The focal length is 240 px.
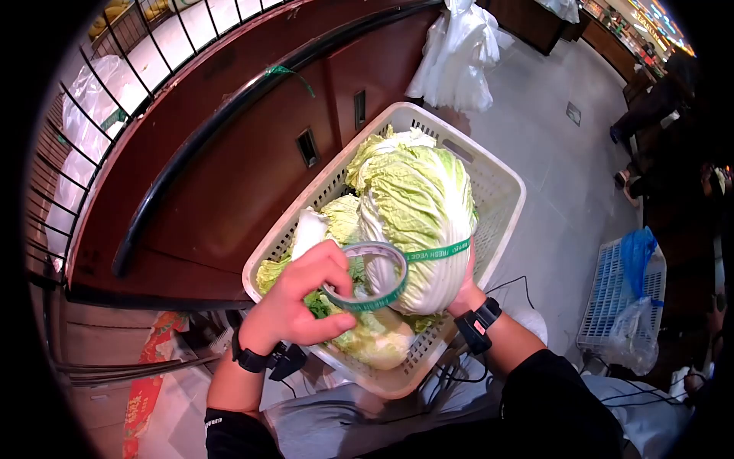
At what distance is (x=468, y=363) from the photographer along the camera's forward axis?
413mm

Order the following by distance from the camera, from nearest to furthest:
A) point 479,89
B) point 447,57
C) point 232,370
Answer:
point 232,370 → point 447,57 → point 479,89

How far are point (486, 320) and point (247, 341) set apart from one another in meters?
0.341

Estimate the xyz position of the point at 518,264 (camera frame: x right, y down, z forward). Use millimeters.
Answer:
(553, 133, 851)

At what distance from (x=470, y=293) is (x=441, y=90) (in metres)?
0.566

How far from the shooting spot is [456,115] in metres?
1.028

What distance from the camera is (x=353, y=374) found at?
38.2cm

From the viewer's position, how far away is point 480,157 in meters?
0.556

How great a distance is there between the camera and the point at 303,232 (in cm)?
48.8

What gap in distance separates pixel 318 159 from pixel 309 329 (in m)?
0.364

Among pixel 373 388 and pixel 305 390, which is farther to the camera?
pixel 305 390

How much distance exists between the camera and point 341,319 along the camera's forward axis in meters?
0.193

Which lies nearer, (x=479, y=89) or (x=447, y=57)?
(x=447, y=57)

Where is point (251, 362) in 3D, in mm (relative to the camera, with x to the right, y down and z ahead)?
(-162, 159, 220)

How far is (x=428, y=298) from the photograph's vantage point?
258 mm

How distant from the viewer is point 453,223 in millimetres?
245

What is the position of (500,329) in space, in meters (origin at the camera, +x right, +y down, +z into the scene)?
(0.187, 0.158, 0.324)

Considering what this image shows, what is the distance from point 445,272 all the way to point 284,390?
0.787 meters

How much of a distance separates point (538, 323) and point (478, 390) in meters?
0.179

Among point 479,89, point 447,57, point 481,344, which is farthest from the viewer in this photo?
point 479,89

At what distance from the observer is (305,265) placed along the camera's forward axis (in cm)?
21.2

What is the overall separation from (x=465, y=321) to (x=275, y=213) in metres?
0.412
